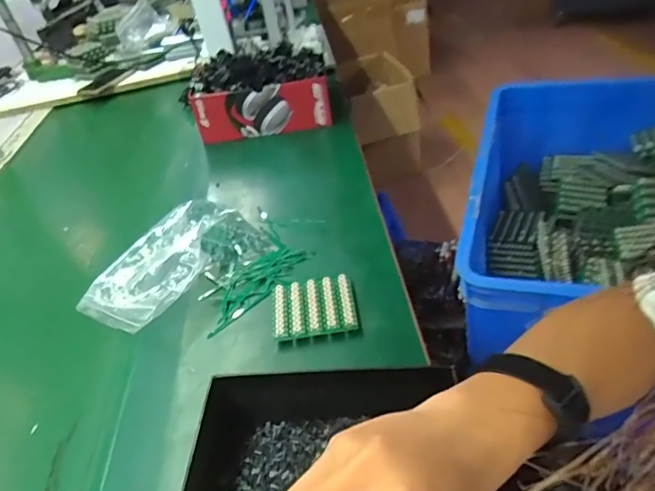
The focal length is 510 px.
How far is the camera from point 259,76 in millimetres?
882

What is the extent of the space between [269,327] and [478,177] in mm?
426

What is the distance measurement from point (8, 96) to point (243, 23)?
68.3cm

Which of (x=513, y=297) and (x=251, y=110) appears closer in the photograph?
(x=513, y=297)

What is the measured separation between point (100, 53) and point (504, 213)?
1.090 m

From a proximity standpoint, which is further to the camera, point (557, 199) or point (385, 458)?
point (557, 199)

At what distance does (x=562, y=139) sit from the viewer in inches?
42.56

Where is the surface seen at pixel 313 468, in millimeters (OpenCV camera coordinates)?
(-6, 106, 239)

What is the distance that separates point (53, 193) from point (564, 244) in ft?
4.672

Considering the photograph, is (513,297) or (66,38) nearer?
(513,297)

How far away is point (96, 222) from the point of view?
64.65 inches

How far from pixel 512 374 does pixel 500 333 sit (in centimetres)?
37.4

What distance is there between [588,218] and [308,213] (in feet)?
1.664

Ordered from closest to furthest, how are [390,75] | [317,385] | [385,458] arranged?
[385,458] < [317,385] < [390,75]

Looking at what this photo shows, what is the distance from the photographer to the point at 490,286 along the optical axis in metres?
0.610

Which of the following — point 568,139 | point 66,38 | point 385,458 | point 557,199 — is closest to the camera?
point 385,458

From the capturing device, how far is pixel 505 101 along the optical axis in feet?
3.446

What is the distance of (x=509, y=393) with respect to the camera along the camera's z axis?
28.8 cm

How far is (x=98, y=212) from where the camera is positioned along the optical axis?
1.609m

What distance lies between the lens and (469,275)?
2.016 feet

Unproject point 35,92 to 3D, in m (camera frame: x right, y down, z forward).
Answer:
(-0.769, -0.403, 1.322)

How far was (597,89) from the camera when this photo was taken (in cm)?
101.2

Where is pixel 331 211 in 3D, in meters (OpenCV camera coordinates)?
(0.006, -0.048, 0.708)
